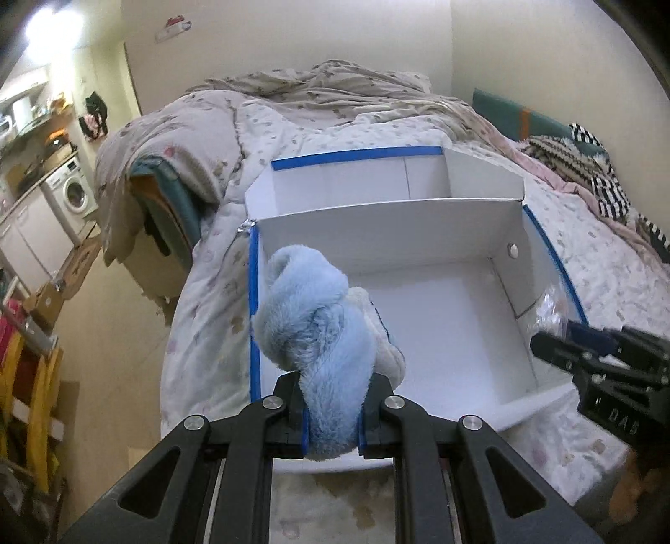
Query: How much more distant from the viewpoint is the point at (436, 173) than the white cardboard box @ (389, 209)? Use metres. No need to be exact. Answer in JSON.
Result: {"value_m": 0.19}
Query: Quick one: the fluffy light-blue plush toy @ (310, 318) or the point at (163, 146), which is farther out from the camera? Answer in JSON.
Result: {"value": "point at (163, 146)"}
Query: Is the point at (532, 294) at a shallower depth than the point at (283, 476)? Answer in JSON.
Result: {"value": false}
Query: Distance of the point at (292, 161) from the lens? Use metres. No need to be exact. Answer in JSON.
Result: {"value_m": 0.44}
Query: Straight-line distance, the fluffy light-blue plush toy @ (310, 318) to the white cardboard box @ (389, 209)? Use metres. No need to be exact. Answer in JSON.
Result: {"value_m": 0.21}
